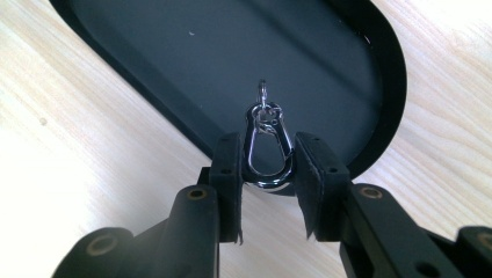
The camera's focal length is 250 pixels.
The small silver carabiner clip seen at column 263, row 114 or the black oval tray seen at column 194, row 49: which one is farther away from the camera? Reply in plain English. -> Seen from the camera, of the small silver carabiner clip seen at column 263, row 114 and the black oval tray seen at column 194, row 49 the further one is the black oval tray.
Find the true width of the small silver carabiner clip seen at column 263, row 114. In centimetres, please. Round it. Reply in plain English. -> Width-wise, the small silver carabiner clip seen at column 263, row 114 comes in at 2 centimetres.
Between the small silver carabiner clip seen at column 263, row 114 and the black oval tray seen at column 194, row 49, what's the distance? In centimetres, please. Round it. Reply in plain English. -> The straight-line distance between the small silver carabiner clip seen at column 263, row 114 and the black oval tray seen at column 194, row 49 is 11 centimetres.
